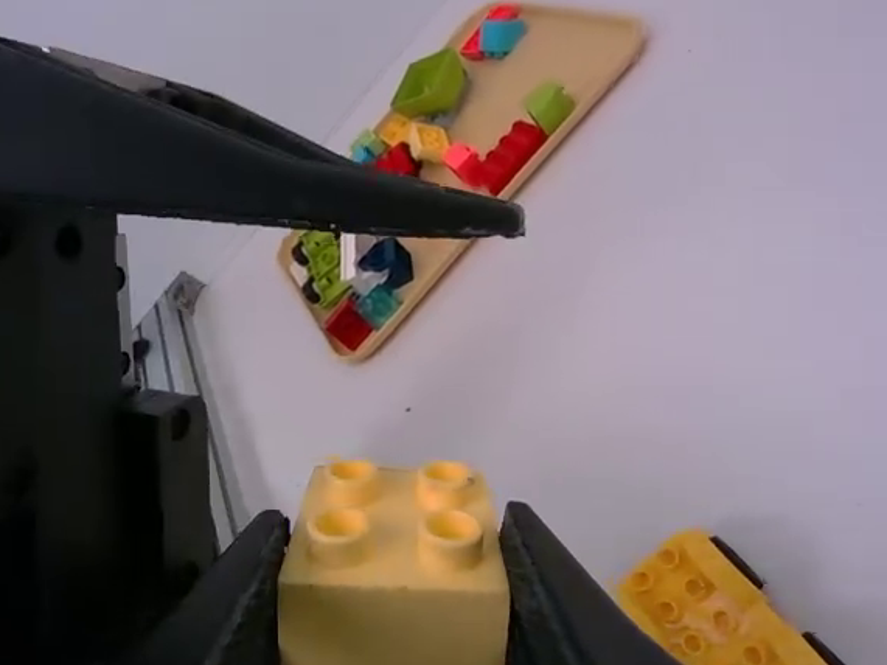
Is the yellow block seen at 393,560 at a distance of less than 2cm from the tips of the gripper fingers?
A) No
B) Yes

B

